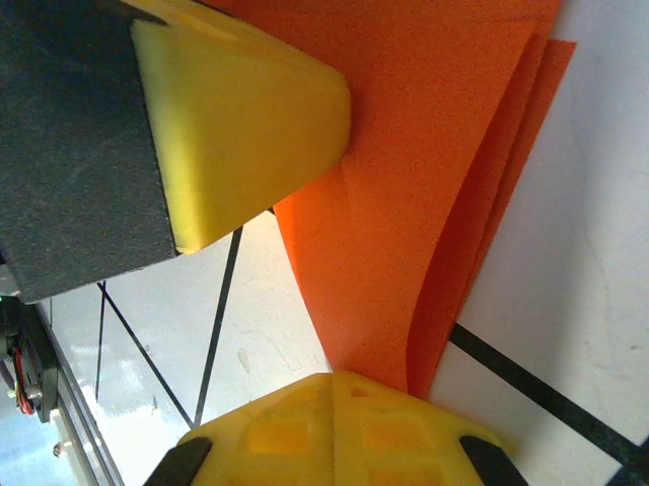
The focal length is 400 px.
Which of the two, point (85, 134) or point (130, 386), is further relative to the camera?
point (130, 386)

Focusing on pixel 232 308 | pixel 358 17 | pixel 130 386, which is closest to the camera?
pixel 358 17

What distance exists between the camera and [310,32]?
0.281 feet

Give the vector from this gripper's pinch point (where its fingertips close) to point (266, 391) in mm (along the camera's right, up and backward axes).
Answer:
(-19, -8, -25)

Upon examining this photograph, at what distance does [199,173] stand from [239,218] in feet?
0.037

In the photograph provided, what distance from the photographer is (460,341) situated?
0.074 metres

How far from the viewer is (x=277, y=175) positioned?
0.070m

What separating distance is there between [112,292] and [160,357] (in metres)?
0.056

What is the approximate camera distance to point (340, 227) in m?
0.087

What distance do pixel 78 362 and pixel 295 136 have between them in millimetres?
268

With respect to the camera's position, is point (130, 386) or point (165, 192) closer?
point (165, 192)

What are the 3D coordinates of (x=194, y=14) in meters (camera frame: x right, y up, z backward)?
(-0.023, 0.041, -0.070)

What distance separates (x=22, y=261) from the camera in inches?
2.66

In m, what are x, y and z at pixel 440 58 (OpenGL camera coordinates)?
(0.020, 0.032, -0.067)

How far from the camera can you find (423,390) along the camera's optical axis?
0.079 metres

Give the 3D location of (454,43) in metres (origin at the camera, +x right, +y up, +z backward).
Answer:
(0.021, 0.033, -0.065)

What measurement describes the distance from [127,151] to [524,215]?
0.202 ft

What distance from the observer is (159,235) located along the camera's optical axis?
65mm

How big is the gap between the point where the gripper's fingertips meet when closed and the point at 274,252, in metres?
0.039

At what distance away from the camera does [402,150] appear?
7.4 centimetres

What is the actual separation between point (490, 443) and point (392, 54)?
0.068 metres

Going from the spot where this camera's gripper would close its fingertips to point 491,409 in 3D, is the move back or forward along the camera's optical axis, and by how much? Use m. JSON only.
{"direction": "back", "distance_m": 0.022}

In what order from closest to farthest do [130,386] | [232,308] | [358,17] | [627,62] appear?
[627,62]
[358,17]
[232,308]
[130,386]

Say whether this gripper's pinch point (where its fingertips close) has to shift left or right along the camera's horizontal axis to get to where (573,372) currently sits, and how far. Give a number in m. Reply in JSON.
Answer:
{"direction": "right", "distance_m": 0.036}

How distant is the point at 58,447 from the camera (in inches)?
11.70

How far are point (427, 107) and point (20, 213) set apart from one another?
6.9cm

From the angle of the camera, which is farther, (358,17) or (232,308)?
(232,308)
